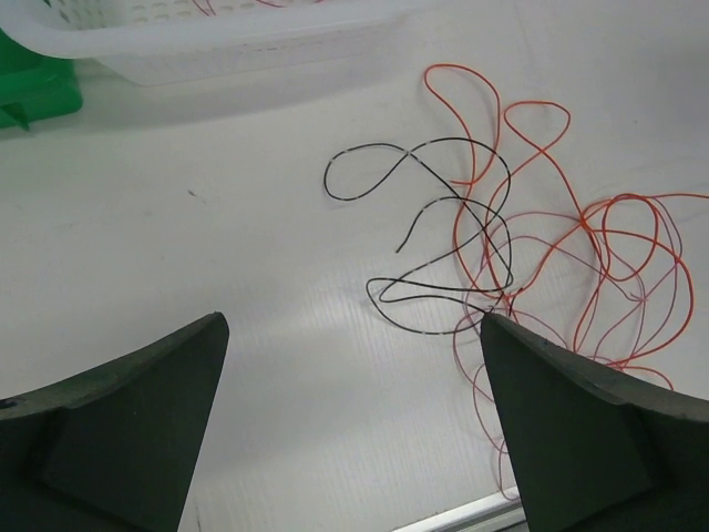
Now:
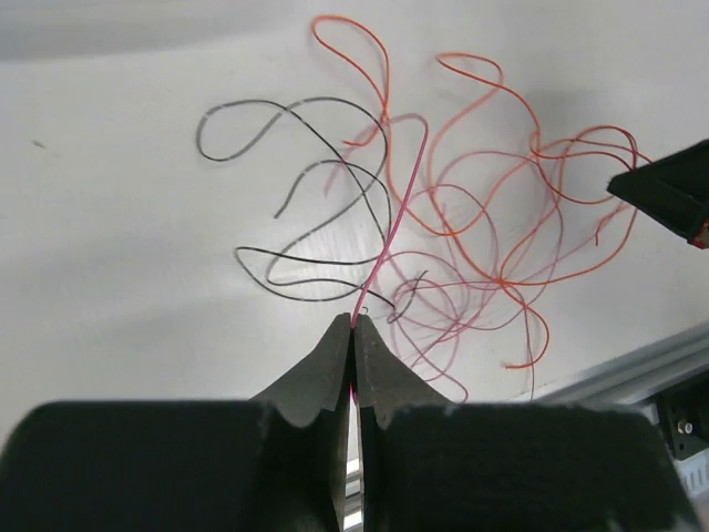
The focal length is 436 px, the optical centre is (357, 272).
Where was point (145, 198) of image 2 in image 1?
[280, 237]
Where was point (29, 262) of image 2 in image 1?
[183, 297]
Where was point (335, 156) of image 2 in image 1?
[451, 193]
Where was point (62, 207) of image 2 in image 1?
[211, 247]
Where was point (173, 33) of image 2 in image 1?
[303, 91]
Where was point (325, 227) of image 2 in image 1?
[443, 260]
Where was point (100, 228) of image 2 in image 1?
[242, 266]
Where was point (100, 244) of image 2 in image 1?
[241, 280]
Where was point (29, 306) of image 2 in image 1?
hidden
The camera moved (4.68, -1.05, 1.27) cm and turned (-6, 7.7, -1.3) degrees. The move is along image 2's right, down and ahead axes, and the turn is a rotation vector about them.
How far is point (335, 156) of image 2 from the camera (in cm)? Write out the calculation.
In image 1: (451, 193)
Lens distortion: small
With the camera's turn undone = (451, 193) rotated by (6, -7.7, 1.3) degrees = (395, 148)
Parallax in x = 395 - 335 = 60 px
Pixels from centre = 395 - 357 = 38 px
Depth = (focal length × move right - pixels from centre × move ahead) / parallax = (436 × 4.68 - 38 × 1.27) / 60 = (2040.48 - 48.26) / 60 = 1992.22 / 60 = 33.2 cm
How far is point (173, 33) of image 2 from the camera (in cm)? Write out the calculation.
In image 1: (303, 91)
Lens distortion: small
With the camera's turn undone = (303, 91) rotated by (6, -7.7, 1.3) degrees = (243, 27)
Parallax in x = 243 - 173 = 70 px
Pixels from centre = 243 - 357 = -114 px
Depth = (focal length × move right - pixels from centre × move ahead) / parallax = (436 × 4.68 - (-114) × 1.27) / 70 = (2040.48 - (-144.78)) / 70 = 2185.26 / 70 = 31.2 cm
